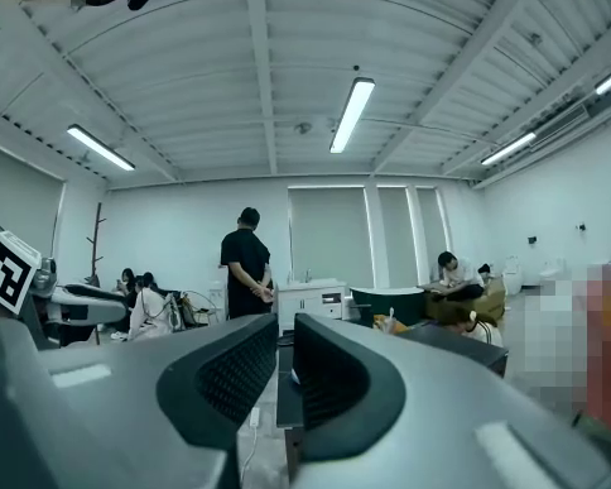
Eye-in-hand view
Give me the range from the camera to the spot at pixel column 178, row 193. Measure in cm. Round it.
Roughly 308 cm from the viewpoint.
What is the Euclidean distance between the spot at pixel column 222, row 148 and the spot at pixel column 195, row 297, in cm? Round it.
I get 252 cm.
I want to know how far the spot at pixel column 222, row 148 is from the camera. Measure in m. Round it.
Around 2.44 m.
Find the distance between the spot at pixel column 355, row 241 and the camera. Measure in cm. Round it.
That's 348 cm.
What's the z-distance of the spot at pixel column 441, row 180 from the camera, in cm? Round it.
Depth: 366 cm.
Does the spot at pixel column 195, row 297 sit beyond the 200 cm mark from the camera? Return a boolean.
true
